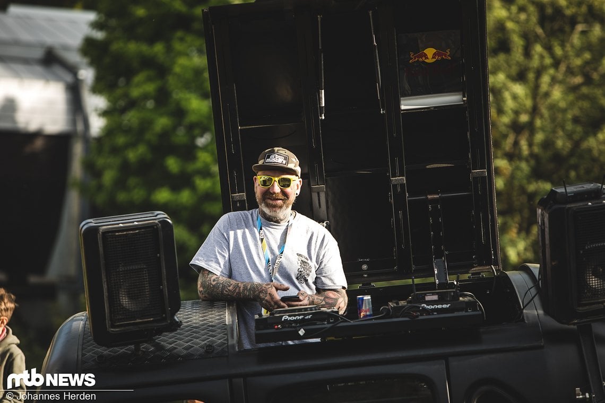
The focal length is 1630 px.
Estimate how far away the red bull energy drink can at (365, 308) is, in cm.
837.5
